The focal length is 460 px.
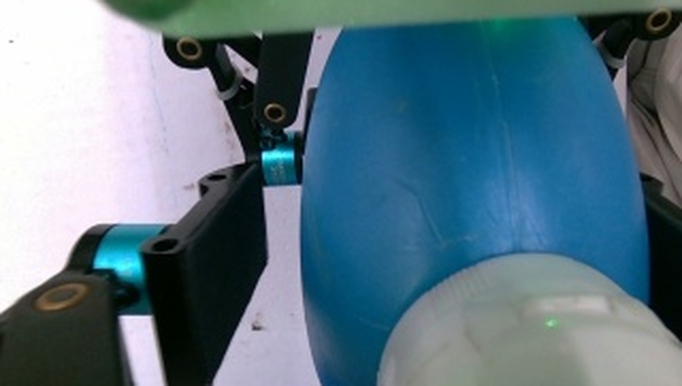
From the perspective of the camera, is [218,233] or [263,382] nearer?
[218,233]

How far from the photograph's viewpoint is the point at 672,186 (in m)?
0.407

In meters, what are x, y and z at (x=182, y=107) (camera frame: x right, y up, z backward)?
(-0.097, 0.053, -0.294)

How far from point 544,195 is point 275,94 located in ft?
0.268

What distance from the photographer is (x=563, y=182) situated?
0.201ft

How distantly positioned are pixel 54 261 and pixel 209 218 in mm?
273

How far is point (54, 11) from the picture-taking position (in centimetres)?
28.5

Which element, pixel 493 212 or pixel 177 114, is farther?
pixel 177 114

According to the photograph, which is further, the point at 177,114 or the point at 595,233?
the point at 177,114

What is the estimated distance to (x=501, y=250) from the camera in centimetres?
5.9

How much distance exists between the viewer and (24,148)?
299mm

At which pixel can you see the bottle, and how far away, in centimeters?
[463,158], 6.0 centimeters

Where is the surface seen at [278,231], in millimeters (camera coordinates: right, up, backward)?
(-40, -25, -308)

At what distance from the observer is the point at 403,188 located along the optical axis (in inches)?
2.44

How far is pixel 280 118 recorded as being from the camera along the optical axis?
12.7 cm

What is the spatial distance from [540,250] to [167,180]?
27.8 cm

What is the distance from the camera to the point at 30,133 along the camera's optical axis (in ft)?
0.975

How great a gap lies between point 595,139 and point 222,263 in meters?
0.071
